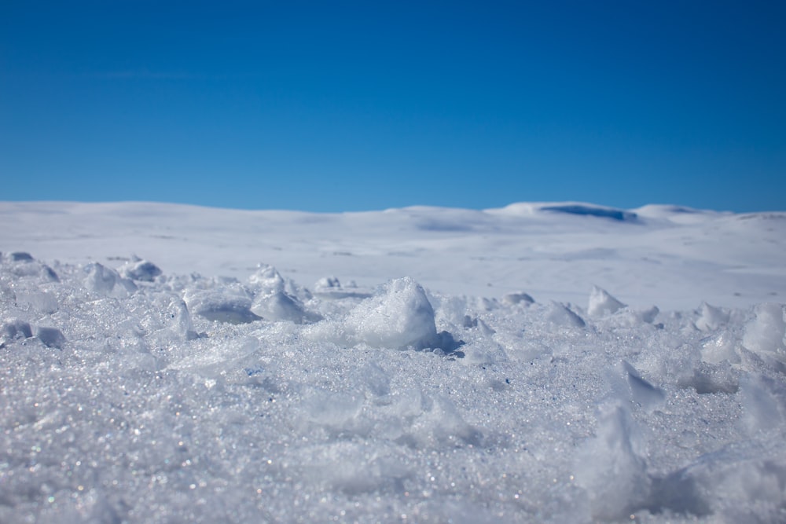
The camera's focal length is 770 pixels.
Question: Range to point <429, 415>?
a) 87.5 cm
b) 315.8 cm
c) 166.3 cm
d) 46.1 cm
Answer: d

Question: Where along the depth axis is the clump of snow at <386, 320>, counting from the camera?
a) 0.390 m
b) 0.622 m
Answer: b

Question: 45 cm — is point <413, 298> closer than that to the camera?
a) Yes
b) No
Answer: b

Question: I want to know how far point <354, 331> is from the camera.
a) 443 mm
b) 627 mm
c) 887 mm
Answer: b

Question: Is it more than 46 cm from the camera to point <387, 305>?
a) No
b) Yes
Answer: b

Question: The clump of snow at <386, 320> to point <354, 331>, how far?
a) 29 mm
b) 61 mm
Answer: a

